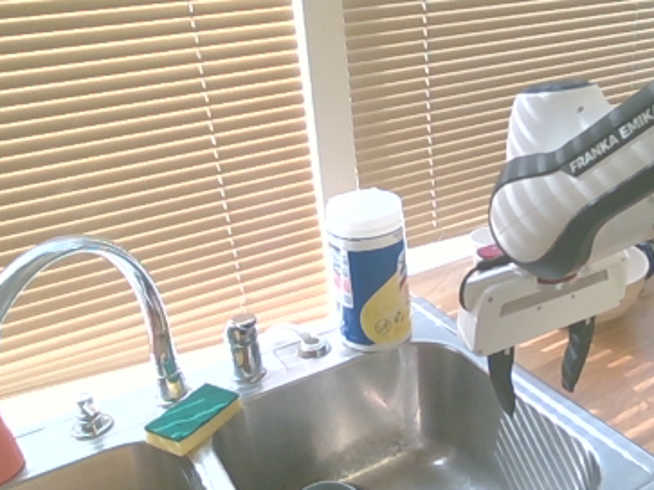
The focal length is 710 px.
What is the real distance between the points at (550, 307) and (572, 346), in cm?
8.6
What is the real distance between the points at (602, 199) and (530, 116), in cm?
16.7
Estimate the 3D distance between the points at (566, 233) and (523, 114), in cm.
16.3
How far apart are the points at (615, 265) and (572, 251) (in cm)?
24.0
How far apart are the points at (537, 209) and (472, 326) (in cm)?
19.3
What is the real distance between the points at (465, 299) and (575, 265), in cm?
16.1
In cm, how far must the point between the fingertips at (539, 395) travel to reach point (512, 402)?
4.9
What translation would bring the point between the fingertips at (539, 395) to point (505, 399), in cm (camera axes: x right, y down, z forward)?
-4.3, -0.3, -3.2
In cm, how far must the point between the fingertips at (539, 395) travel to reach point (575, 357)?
5.8
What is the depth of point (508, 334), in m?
0.708
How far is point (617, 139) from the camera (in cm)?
47.2
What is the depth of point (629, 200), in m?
0.480
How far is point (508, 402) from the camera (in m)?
0.755
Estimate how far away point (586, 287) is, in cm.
74.0
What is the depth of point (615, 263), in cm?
74.4
